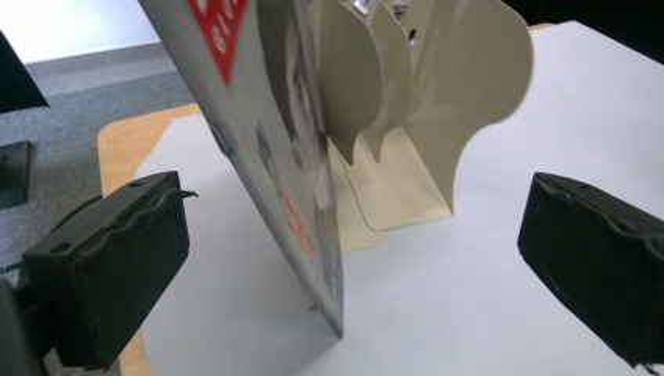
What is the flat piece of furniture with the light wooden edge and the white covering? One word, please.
Table

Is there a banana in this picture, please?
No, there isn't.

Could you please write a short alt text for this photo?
A robot gripper's two dark pads are open around a glossy printed item and beige curved dividers on a white-covered table.

how far away is pixel 476,191 from the camera in this shot
I need it in metres. Number only.
0.342

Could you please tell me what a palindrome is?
A palindrome is a word or phrase that reads the same forwards and backwards, such as "level".

I'd like the distance from the camera to pixel 276,336. I need it in metres. Number only.
0.245

Depth estimate for the point @ 423,124, please. I need it in metres. Number only.
0.352

Tell me the distance from the viewpoint to pixel 90,171. I need it in metres. Number only.
1.141

